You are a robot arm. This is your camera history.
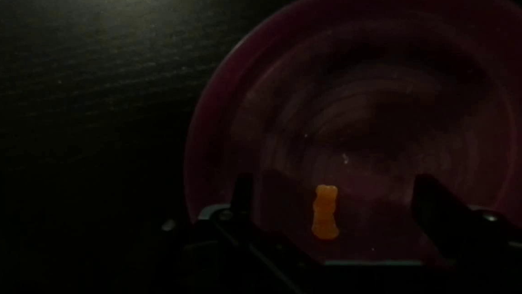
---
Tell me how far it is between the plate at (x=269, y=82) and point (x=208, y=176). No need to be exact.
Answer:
Point (x=208, y=176) lies at a distance from the plate at (x=269, y=82) of about 6cm.
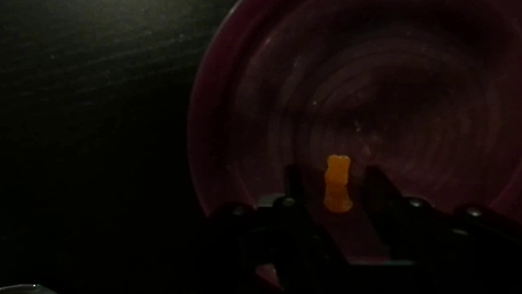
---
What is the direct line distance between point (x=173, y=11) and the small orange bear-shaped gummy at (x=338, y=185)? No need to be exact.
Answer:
The small orange bear-shaped gummy at (x=338, y=185) lies at a distance from point (x=173, y=11) of about 11cm.
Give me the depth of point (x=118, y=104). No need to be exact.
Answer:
The distance from the camera to point (x=118, y=104) comes out to 17cm.
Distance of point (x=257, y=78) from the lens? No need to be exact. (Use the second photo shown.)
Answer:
Relative to the camera, point (x=257, y=78) sits at a depth of 16cm.
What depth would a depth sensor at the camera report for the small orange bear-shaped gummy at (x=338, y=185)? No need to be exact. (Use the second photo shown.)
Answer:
Along the camera's viewing axis, the small orange bear-shaped gummy at (x=338, y=185) is 17cm out.
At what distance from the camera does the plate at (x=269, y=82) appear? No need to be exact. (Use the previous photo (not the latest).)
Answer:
The distance from the camera to the plate at (x=269, y=82) is 16cm.
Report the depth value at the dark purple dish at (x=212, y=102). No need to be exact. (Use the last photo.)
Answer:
The depth of the dark purple dish at (x=212, y=102) is 15cm.
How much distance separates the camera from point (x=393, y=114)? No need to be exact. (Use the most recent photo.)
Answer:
Point (x=393, y=114) sits 16cm from the camera.
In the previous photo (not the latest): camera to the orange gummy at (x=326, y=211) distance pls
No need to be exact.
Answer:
The range from the camera to the orange gummy at (x=326, y=211) is 18cm.
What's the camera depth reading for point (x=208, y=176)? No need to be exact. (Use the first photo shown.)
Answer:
Point (x=208, y=176) lies at roughly 17cm from the camera.
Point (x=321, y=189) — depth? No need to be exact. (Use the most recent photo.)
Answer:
The depth of point (x=321, y=189) is 18cm.
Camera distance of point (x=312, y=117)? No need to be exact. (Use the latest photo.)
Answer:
Along the camera's viewing axis, point (x=312, y=117) is 16cm out.
